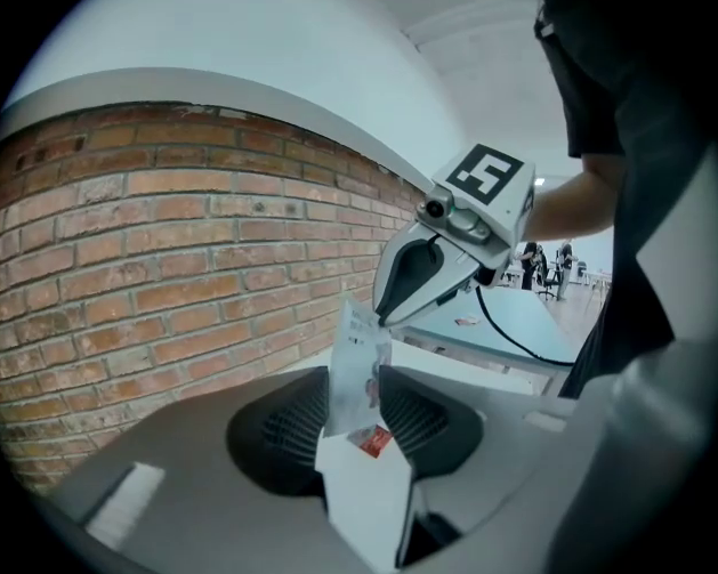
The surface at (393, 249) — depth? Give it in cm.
17.7 cm
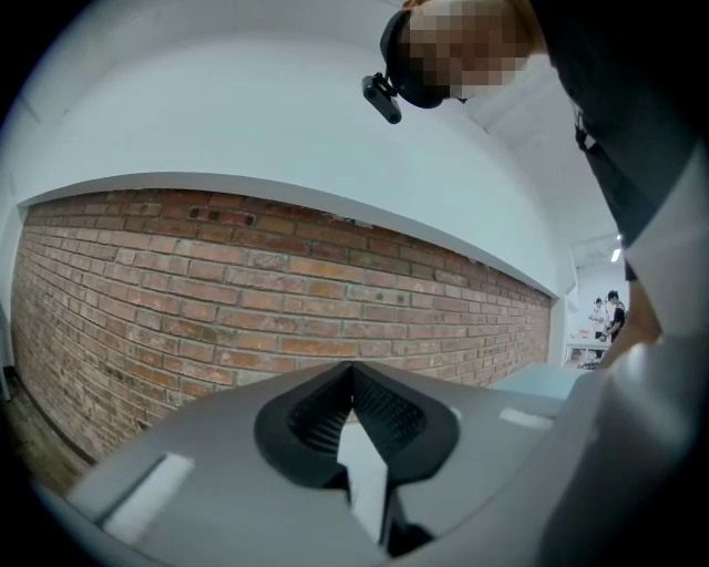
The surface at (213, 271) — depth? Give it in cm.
38.9 cm
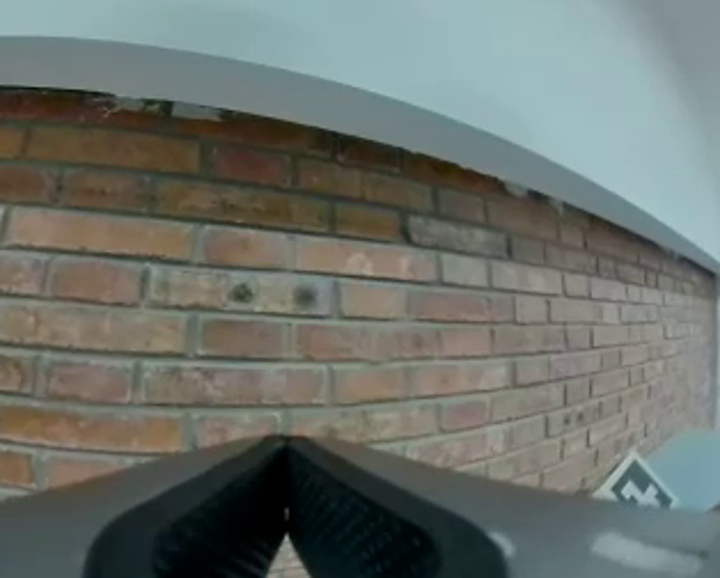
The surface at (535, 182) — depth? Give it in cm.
61.0 cm
